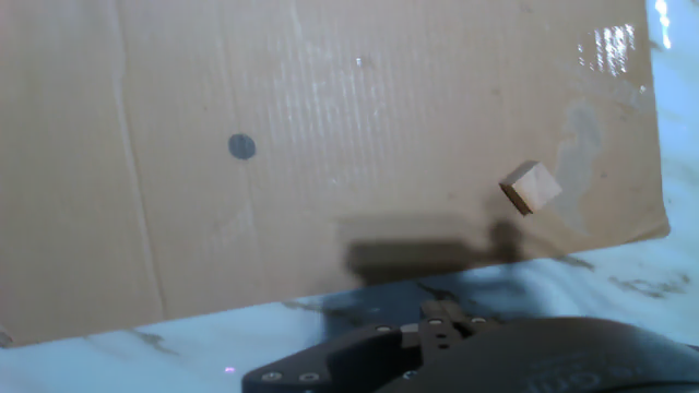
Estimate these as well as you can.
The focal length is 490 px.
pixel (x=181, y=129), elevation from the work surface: 0.0 cm.
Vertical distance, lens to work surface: 41.4 cm.
